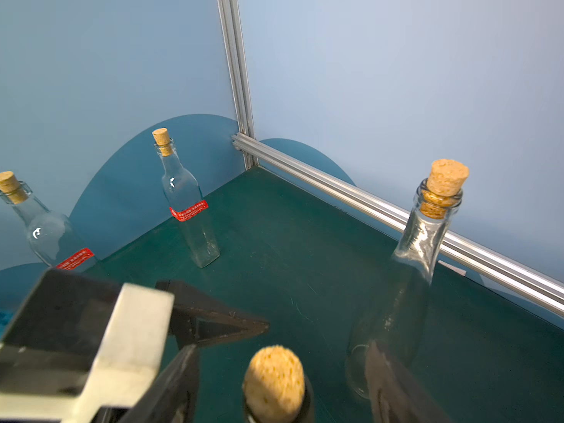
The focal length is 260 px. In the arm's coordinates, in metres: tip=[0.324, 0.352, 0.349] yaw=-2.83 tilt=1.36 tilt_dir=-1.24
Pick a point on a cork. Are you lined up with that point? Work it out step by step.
Cork: at (4, 179)
Spot straight below the gripper: (279, 363)
Error right in the picture: about -0.355 m
Error up in the picture: about 0.236 m
Picture right, in the arm's axes = (cos(yaw), sin(yaw)) = (cos(-2.83), sin(-2.83)) = (-0.952, -0.307)
Picture up, in the arm's axes = (-sin(yaw), cos(yaw)) = (0.307, -0.952)
Move = error right * picture right + error up * picture up = -0.355 * (-0.952, -0.307) + 0.236 * (0.307, -0.952) = (0.410, -0.116) m
New position = tip + move = (0.324, 0.352) + (0.410, -0.116) = (0.734, 0.236) m
Length of the move = sqrt(0.410^2 + (-0.116)^2) = 0.426 m
Lined up (within 0.02 m)? 0.426 >= 0.02, so no
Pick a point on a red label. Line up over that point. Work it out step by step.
Red label: at (201, 205)
Spot straight below the gripper: (279, 363)
Error right in the picture: about -0.158 m
Error up in the picture: about 0.346 m
Picture right, in the arm's axes = (cos(yaw), sin(yaw)) = (cos(-2.83), sin(-2.83)) = (-0.952, -0.307)
Picture up, in the arm's axes = (-sin(yaw), cos(yaw)) = (0.307, -0.952)
Move = error right * picture right + error up * picture up = -0.158 * (-0.952, -0.307) + 0.346 * (0.307, -0.952) = (0.257, -0.281) m
New position = tip + move = (0.324, 0.352) + (0.257, -0.281) = (0.581, 0.071) m
Length of the move = sqrt(0.257^2 + (-0.281)^2) = 0.381 m
Lined up before the move (within 0.02 m)? 0.381 >= 0.02, so no
